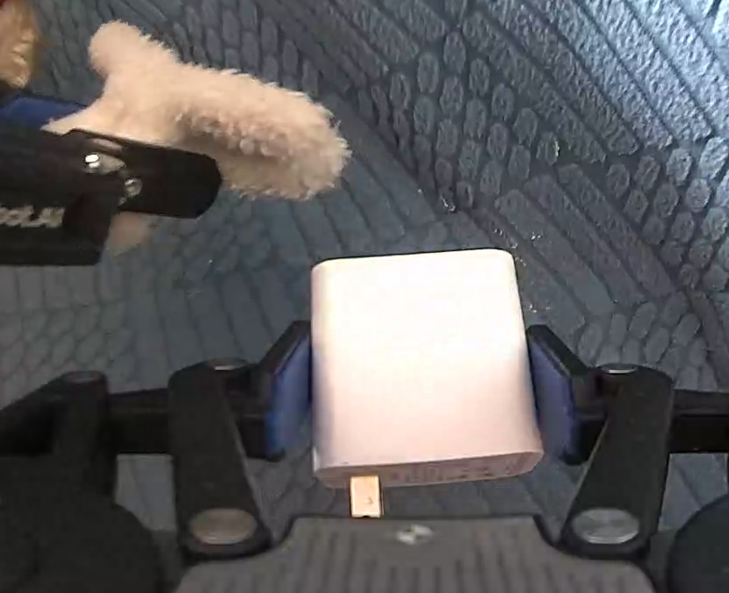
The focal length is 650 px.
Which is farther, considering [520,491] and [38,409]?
[520,491]

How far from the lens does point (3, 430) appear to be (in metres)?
0.07

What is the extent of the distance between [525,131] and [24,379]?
197mm

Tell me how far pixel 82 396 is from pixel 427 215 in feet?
0.55

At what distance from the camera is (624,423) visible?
0.258 feet

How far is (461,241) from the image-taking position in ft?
0.76

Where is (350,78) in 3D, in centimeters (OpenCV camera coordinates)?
(-0.5, -7.2, 20.7)

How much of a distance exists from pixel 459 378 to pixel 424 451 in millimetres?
16

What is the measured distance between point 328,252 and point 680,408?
0.551 ft

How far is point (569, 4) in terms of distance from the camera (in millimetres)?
148

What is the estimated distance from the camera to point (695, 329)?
202mm

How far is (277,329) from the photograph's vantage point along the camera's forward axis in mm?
226

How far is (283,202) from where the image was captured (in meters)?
0.25

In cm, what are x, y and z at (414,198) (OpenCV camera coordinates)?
(1.8, -3.6, 23.5)

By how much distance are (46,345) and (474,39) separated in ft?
0.61

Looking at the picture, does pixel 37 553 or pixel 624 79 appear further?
pixel 624 79

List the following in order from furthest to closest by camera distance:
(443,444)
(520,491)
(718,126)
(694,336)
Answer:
1. (694,336)
2. (520,491)
3. (718,126)
4. (443,444)

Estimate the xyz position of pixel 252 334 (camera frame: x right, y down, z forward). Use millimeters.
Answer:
(-39, 14, 226)

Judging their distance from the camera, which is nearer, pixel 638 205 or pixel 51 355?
pixel 638 205

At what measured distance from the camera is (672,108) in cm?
15.1

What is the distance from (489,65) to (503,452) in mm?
116

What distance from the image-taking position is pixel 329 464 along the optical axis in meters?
0.12

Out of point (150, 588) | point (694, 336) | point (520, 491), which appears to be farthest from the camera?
point (694, 336)
